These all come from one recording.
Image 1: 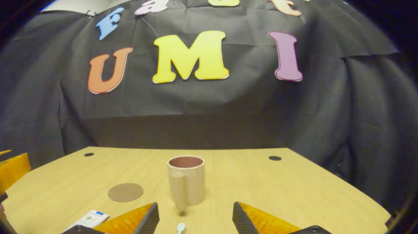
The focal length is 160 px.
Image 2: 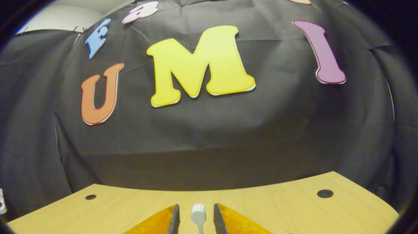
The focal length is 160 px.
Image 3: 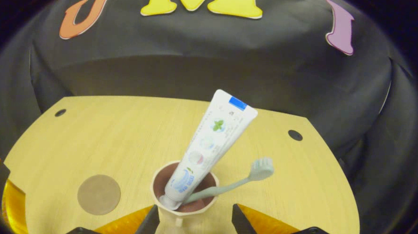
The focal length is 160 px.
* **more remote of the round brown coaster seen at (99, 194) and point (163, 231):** round brown coaster seen at (99, 194)
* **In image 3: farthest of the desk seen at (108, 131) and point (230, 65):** point (230, 65)
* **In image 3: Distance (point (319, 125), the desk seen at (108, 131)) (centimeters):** 78
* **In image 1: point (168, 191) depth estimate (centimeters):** 31
